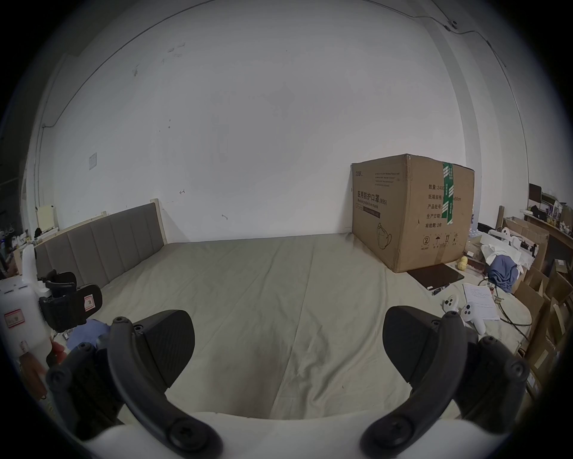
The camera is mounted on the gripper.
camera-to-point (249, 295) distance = 57 centimetres
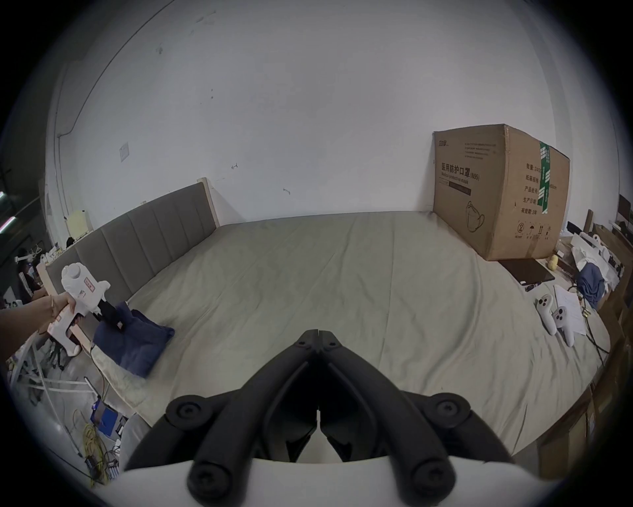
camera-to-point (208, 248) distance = 91 centimetres
